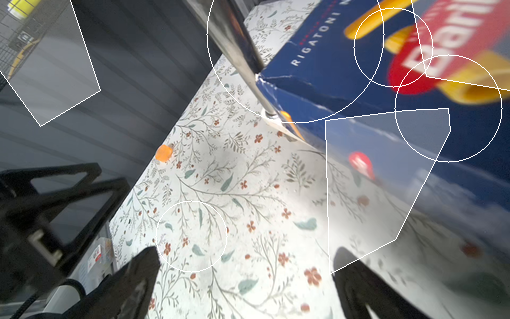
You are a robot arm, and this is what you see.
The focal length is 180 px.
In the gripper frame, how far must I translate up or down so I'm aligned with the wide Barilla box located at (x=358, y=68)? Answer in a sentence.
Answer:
Offset is 8.3 cm up.
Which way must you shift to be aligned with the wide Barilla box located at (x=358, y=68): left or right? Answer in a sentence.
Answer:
For the wide Barilla box located at (x=358, y=68), it's right.
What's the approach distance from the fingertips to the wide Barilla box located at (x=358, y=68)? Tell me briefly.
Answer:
5.9 cm.
